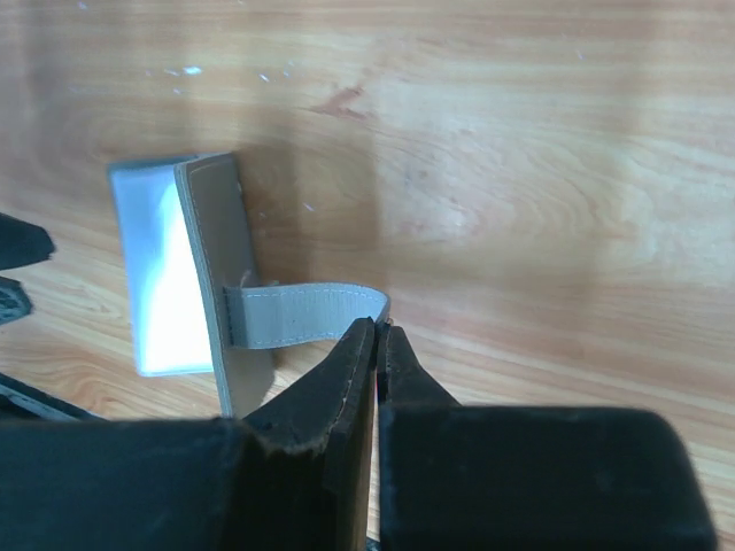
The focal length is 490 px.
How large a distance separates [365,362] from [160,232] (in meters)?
0.15

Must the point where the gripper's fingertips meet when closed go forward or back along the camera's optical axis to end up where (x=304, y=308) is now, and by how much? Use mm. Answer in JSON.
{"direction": "forward", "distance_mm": 34}

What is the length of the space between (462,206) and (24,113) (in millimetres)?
249

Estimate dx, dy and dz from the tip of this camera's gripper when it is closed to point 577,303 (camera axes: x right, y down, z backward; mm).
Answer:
(69, -7, -16)

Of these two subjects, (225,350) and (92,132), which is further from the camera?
(92,132)

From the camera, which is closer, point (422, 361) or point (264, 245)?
point (422, 361)

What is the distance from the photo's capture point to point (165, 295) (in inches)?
8.90

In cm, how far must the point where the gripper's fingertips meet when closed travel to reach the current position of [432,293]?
4.8

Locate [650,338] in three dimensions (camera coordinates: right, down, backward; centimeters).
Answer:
(9.4, 2.1, -15.8)

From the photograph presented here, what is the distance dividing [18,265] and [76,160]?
6.6 cm

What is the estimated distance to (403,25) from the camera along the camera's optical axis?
0.17 metres

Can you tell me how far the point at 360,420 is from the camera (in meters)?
0.09

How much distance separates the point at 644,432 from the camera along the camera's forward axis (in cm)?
3.2

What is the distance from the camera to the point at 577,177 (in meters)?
0.15

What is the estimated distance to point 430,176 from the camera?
0.18 m

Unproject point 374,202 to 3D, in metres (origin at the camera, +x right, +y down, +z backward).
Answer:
(0.003, -0.028, -0.192)

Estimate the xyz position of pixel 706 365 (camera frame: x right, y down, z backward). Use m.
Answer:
(0.110, 0.029, -0.152)

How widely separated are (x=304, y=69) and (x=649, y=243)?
0.454 ft

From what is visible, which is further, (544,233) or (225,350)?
(225,350)

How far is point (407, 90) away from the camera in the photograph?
0.17 metres

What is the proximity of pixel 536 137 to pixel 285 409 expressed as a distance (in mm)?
122

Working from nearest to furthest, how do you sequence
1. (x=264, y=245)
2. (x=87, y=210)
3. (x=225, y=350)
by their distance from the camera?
(x=225, y=350) < (x=264, y=245) < (x=87, y=210)

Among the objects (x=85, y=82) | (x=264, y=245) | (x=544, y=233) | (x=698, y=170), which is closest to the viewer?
(x=698, y=170)

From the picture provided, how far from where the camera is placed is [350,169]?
19.2 centimetres

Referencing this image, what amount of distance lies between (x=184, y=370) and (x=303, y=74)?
144 mm

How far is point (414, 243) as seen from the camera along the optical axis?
7.43 inches

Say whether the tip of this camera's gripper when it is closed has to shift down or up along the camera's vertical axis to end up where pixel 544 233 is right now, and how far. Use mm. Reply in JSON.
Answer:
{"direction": "up", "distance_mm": 31}
